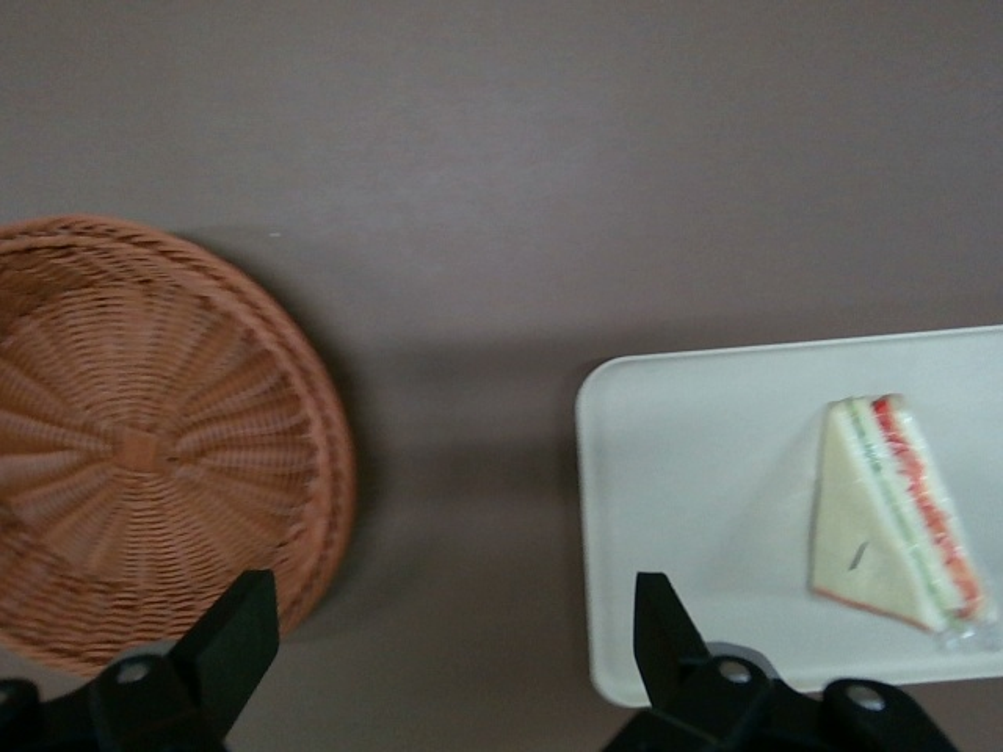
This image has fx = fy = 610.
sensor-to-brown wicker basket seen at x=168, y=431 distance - 39.4 centimeters
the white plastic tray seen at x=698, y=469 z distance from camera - 41.8 centimeters
